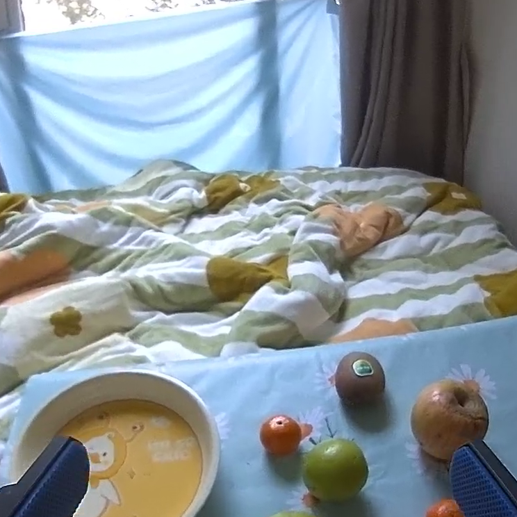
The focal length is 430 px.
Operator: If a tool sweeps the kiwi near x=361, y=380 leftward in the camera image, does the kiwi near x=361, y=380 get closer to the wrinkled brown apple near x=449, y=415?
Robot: no
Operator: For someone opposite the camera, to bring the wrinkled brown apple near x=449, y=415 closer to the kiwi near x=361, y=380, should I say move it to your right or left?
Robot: right
